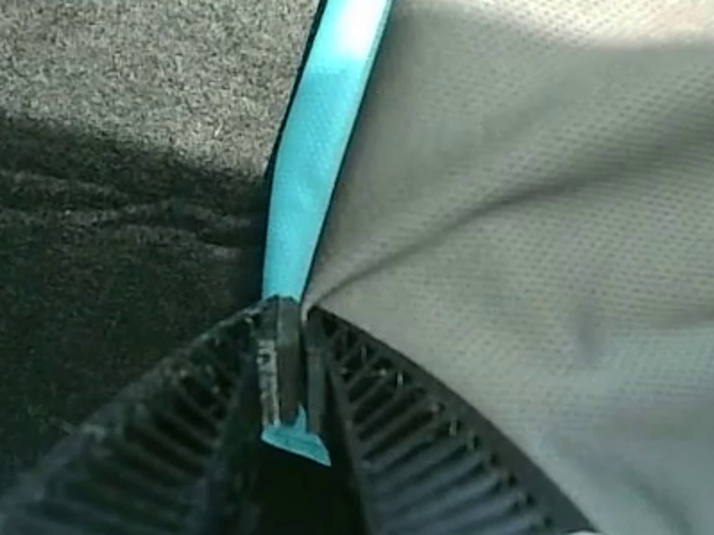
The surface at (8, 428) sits 20.9 cm from the camera.
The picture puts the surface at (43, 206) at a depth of 20.4 cm.
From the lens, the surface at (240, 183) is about 21.3 cm away.
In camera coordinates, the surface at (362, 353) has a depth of 12.1 cm.
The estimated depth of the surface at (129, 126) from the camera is 20.6 cm.
